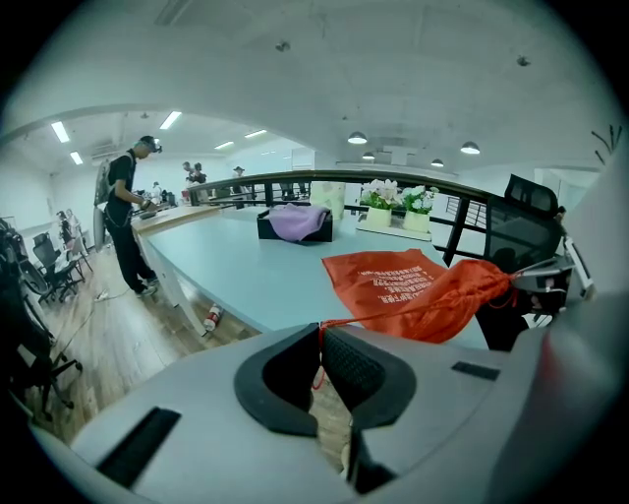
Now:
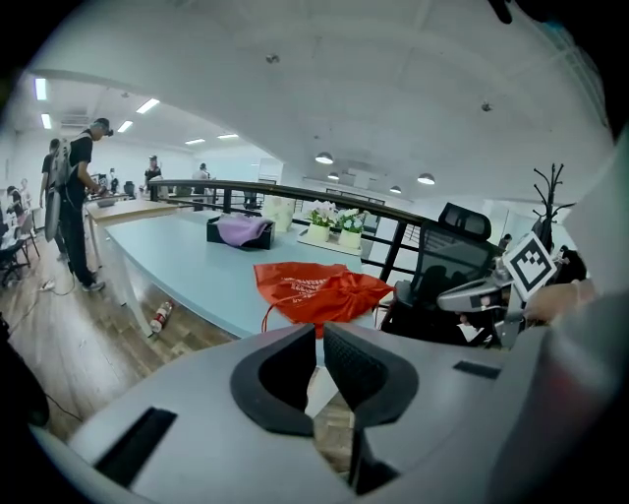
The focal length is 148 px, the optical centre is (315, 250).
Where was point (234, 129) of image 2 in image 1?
[259, 124]
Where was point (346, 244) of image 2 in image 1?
[413, 228]
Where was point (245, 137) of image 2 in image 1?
[271, 130]
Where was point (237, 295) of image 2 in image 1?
[316, 308]
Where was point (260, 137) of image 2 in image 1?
[288, 128]
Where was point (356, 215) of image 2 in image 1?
[423, 193]
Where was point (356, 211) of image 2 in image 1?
[422, 188]
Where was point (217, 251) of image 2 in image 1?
[273, 248]
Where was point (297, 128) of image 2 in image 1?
[323, 112]
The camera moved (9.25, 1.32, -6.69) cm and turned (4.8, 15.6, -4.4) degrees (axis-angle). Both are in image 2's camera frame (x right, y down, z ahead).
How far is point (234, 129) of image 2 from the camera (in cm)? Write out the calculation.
In image 1: (259, 124)
Lens distortion: too large to triangulate
Estimated depth: about 228.7 cm
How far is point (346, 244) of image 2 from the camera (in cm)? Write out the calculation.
In image 1: (413, 228)
Lens distortion: too large to triangulate
Estimated depth: about 66.4 cm
